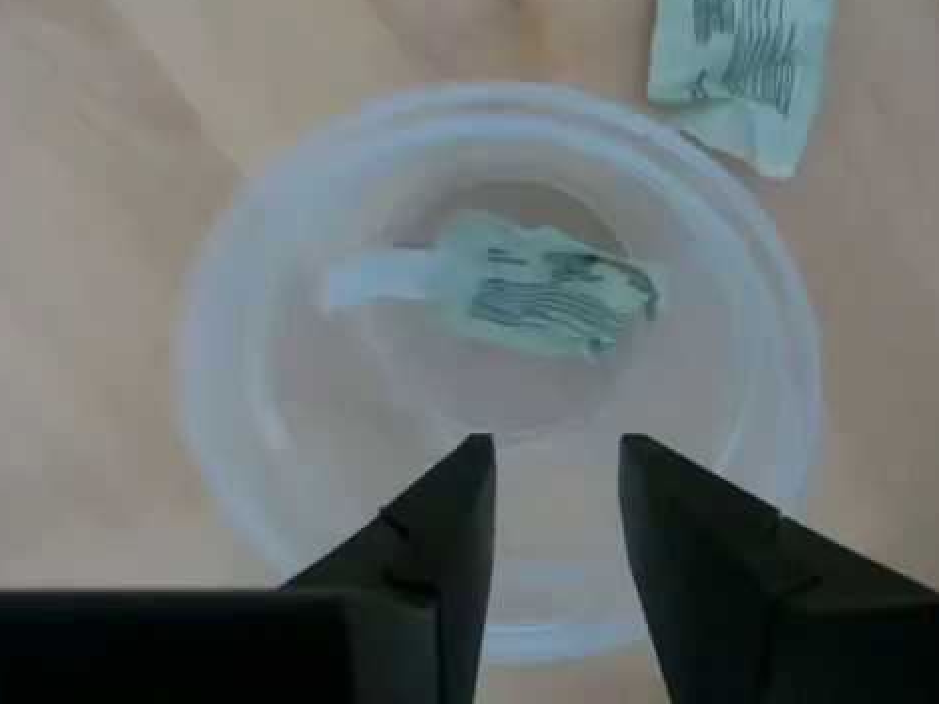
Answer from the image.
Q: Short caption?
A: Gripper above a bowl and packets
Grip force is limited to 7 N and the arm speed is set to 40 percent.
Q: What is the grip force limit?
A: 7 N
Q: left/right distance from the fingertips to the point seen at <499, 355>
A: 0.9 centimeters left.
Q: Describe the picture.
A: Two black gripper jaws reach over a round translucent container holding a small pale green printed packet, with a similar packet beside it on a wood-like surface.
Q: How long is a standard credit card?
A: About 8.6 cm
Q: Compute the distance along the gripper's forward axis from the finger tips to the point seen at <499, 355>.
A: 5.3 centimeters.
